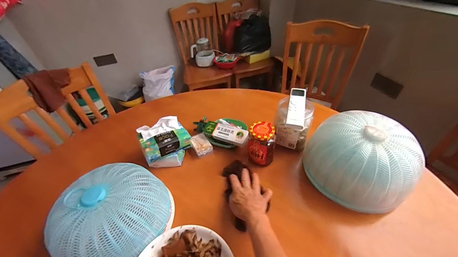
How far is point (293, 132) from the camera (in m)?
0.547
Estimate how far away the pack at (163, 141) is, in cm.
59.4
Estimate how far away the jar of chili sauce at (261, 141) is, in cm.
55.8
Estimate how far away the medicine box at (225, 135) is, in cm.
62.1
